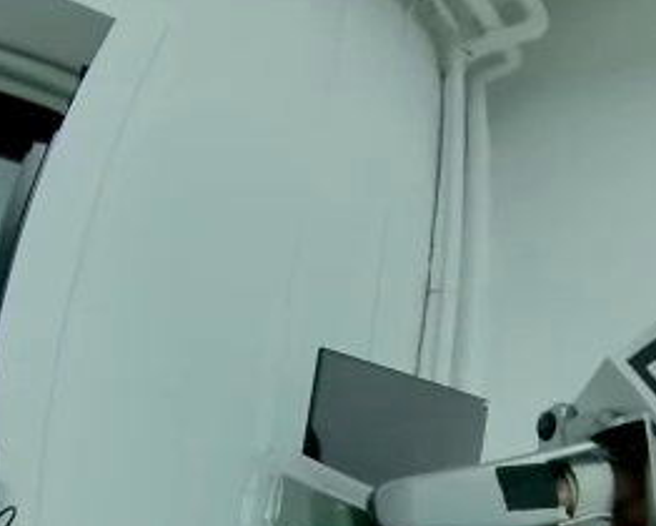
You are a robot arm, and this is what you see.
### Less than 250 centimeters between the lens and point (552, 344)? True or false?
True

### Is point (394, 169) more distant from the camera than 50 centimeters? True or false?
True

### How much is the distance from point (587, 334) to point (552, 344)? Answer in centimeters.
11.6

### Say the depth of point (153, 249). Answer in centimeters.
67.0

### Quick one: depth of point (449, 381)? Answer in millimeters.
1181

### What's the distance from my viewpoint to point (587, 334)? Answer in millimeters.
1079

